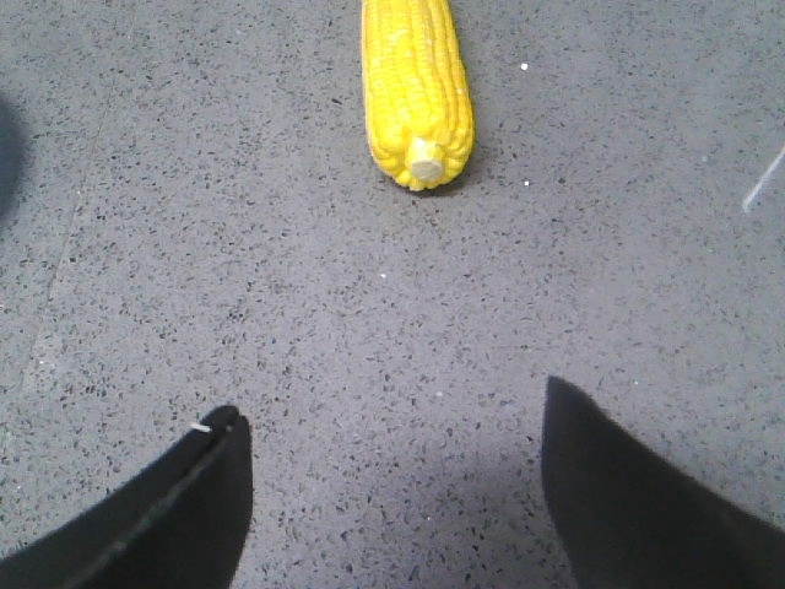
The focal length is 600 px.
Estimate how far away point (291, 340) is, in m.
0.259
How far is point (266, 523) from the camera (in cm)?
22.3
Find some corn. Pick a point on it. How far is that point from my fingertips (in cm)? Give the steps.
Where the fingertips would meet: pixel (404, 446), depth ≈ 11.7 cm
Corn: pixel (418, 104), depth ≈ 26.5 cm
Ahead = object depth - fingertip depth = 26.5 - 11.7 = 14.8 cm
Right of the fingertips ≈ 1.0 cm
Down from the fingertips ≈ -10.9 cm
Straight-line distance = √(ahead² + right² + down²) = √(14.8² + 1.0² + (-10.9)²) = 18.4 cm
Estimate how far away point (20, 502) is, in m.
0.227
